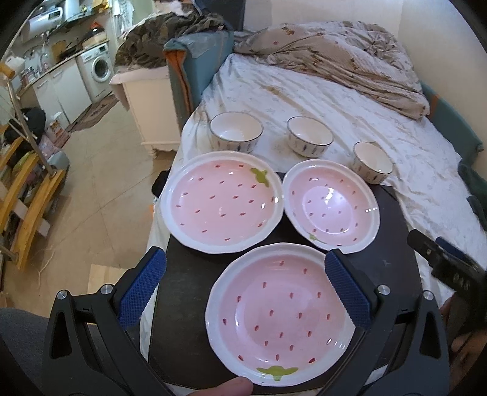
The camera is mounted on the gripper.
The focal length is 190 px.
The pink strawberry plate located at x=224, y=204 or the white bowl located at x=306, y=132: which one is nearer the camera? pink strawberry plate
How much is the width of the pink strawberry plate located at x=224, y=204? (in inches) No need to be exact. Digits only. 8
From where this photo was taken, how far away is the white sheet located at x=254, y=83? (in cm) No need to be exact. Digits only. 63
